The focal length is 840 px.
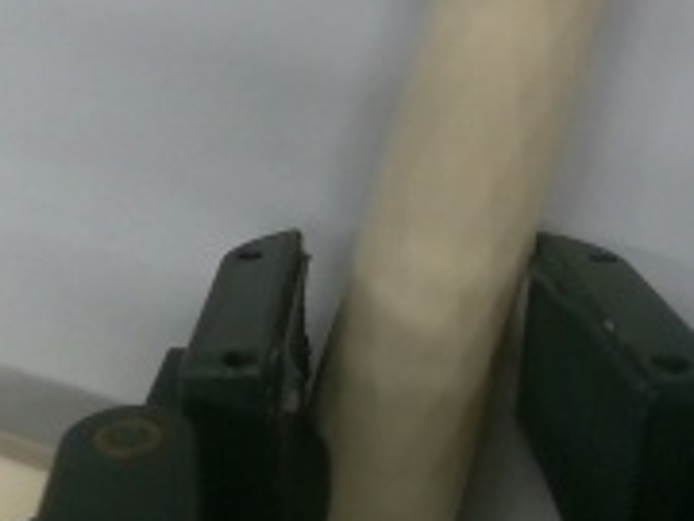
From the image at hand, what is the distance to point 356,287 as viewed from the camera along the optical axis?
0.091 metres

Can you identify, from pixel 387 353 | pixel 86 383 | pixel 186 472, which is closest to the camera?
pixel 186 472

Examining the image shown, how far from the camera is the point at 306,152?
0.398 ft

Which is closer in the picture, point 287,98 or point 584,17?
point 584,17

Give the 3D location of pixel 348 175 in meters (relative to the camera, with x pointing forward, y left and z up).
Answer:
(0.120, 0.000, 0.012)

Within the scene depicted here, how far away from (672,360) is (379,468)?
0.030 m

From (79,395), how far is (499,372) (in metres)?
0.058

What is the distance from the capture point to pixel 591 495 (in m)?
0.080

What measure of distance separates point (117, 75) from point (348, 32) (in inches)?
1.39

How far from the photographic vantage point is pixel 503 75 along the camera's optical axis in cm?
9.8

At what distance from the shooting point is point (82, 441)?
0.231 ft

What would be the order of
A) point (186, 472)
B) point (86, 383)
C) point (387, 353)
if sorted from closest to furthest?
point (186, 472) < point (387, 353) < point (86, 383)

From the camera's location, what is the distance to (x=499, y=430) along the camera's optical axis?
0.337 ft

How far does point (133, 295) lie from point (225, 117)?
2.9 centimetres

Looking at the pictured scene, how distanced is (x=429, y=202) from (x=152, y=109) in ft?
0.174

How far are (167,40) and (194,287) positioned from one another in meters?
0.038

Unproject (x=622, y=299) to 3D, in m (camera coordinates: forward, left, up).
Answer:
(0.083, -0.027, -0.004)

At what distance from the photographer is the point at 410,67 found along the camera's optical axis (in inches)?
4.83

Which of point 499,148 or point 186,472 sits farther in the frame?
point 499,148

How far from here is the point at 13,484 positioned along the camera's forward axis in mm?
88

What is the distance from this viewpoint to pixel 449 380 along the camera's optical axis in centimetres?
8.7

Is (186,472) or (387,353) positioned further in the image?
(387,353)

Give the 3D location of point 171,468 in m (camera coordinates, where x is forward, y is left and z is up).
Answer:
(0.067, 0.014, -0.017)
